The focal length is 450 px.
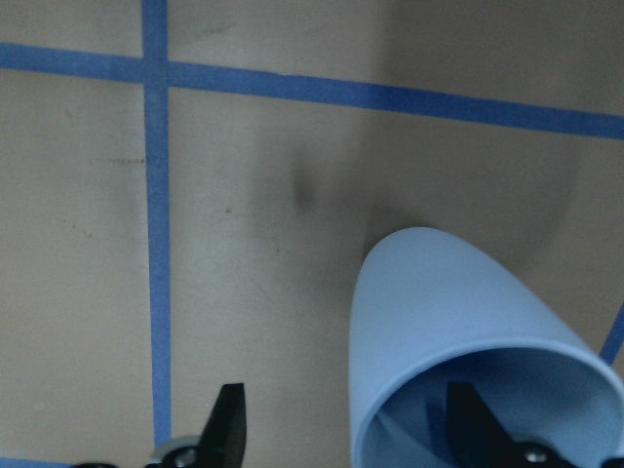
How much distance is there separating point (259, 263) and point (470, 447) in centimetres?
12.4

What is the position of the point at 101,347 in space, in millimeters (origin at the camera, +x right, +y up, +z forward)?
(-114, -61, 239)

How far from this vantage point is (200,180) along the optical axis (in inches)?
7.96

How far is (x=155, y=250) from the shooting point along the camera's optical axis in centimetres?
21.6

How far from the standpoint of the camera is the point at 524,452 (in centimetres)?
10.7

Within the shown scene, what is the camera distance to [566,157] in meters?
0.20

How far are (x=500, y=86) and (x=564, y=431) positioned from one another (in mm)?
132

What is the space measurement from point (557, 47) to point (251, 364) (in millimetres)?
207

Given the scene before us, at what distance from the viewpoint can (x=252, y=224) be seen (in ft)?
0.69

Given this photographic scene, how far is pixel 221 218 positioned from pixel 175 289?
0.05 m

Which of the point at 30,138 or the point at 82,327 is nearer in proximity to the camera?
the point at 30,138

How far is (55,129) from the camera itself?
19.2 centimetres

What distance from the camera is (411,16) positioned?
0.18 meters

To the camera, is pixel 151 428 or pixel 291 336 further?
pixel 151 428

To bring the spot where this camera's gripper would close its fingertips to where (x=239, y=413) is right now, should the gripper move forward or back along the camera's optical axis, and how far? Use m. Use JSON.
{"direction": "back", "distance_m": 0.022}

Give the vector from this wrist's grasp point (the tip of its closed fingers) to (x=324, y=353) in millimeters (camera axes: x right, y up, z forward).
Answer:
(-8, -6, 81)

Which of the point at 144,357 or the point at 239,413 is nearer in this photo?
the point at 239,413

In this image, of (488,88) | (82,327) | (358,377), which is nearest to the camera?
(358,377)

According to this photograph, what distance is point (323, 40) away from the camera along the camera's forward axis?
17.9 centimetres

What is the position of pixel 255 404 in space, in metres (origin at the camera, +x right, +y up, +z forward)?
(-0.034, -0.097, 0.256)

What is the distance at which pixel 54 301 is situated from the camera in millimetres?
227

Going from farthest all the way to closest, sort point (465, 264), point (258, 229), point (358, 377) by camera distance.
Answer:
point (258, 229)
point (465, 264)
point (358, 377)

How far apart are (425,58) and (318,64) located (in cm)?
4.3

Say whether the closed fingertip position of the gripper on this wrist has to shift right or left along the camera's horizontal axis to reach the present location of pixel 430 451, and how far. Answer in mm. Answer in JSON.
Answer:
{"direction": "right", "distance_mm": 31}

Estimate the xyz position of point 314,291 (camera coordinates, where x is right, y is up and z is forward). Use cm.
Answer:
(-0.1, -2.9, 22.6)

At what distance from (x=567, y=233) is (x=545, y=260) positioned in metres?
0.02

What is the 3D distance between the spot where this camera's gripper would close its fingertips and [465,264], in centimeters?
6.3
